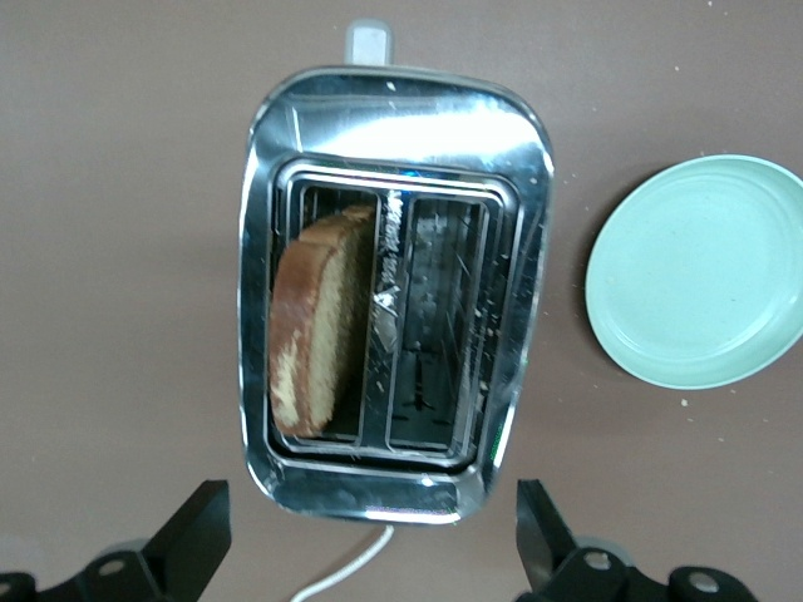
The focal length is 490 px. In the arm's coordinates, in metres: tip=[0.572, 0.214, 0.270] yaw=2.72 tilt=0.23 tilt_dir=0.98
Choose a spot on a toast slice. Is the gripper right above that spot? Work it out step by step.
Toast slice: at (321, 287)
Going straight down, the gripper lands at: (392, 368)
Error right in the image ≈ -0.027 m
Error up in the image ≈ 0.053 m
Image right, in the arm's axes = (cos(yaw), sin(yaw)) = (cos(2.72), sin(2.72)) = (-0.912, 0.409)
Image up, in the arm's axes = (-sin(yaw), cos(yaw)) = (-0.409, -0.912)
Move = error right × image right + error up × image up = -0.027 × (-0.912, 0.409) + 0.053 × (-0.409, -0.912) = (0.003, -0.059) m
New position = tip + move = (0.572, 0.214) + (0.003, -0.059) = (0.575, 0.155) m
Distance to move = √(0.003² + (-0.059)²) = 0.059 m
Lined up (within 0.02 m)? 0.059 ≥ 0.02, so no
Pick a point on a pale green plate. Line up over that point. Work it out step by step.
Pale green plate: at (695, 275)
Going straight down, the gripper lands at: (392, 368)
Error right in the image ≈ 0.252 m
Error up in the image ≈ 0.000 m
Image right, in the arm's axes = (cos(yaw), sin(yaw)) = (cos(2.72), sin(2.72)) = (-0.912, 0.409)
Image up, in the arm's axes = (-sin(yaw), cos(yaw)) = (-0.409, -0.912)
Move = error right × image right + error up × image up = 0.252 × (-0.912, 0.409) + 0.000 × (-0.409, -0.912) = (-0.230, 0.103) m
New position = tip + move = (0.572, 0.214) + (-0.230, 0.103) = (0.342, 0.317) m
Distance to move = √((-0.230)² + 0.103²) = 0.252 m
Lined up already (within 0.02 m)? 0.252 ≥ 0.02, so no
